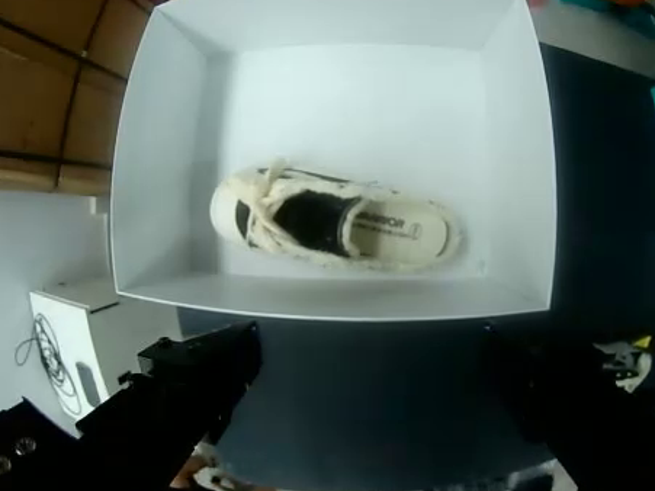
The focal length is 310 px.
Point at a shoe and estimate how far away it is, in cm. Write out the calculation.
Location: (278, 209)
Opposite edges: (324, 265), (345, 181)
Size in pixels = sqrt((345 - 324)^2 + (265 - 181)^2) = 87 px
Actual size ≈ 7.6 cm
Distance from the camera = focal length * actual size / size in pixels = 310 * 7.6 / 87 = 27.1 cm
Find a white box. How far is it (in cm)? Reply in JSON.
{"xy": [397, 79], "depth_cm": 34.4}
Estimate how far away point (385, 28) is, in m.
0.309
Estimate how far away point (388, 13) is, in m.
0.279
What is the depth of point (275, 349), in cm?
34.5
